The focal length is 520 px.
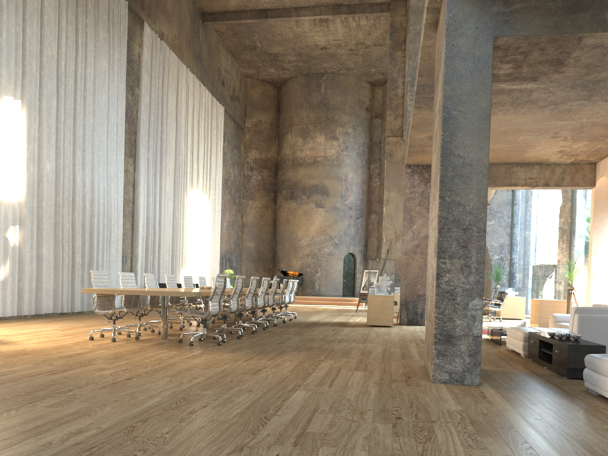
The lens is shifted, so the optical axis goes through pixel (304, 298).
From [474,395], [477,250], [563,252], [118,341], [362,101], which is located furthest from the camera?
[362,101]

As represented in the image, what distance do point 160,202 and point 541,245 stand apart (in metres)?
22.6

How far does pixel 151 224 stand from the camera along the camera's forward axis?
53.8ft

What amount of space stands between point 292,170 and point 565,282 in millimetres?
40450

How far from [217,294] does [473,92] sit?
14.3 feet

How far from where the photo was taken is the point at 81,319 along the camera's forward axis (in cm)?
1149

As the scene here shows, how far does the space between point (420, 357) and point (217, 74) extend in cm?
1974

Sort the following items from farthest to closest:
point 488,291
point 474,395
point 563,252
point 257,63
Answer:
1. point 257,63
2. point 488,291
3. point 563,252
4. point 474,395

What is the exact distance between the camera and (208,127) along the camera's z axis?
69.9ft

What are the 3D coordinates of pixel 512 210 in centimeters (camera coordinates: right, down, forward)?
(729, -308, 1827)

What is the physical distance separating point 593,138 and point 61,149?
36.8ft

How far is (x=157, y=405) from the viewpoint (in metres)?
3.78

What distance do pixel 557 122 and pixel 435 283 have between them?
5882 mm

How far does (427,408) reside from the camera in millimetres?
3921

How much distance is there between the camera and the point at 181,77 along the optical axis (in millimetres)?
18449

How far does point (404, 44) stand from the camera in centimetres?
1933

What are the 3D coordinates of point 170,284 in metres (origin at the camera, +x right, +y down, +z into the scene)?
(-2.66, -0.29, 10.37)

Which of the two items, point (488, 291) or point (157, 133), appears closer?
point (157, 133)

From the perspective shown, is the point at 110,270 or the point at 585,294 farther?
the point at 585,294

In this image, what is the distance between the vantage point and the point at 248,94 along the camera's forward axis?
27140mm

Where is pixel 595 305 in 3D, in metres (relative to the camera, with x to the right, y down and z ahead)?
(5.16, 0.12, 9.24)

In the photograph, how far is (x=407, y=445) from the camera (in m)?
2.99

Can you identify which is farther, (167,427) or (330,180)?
(330,180)
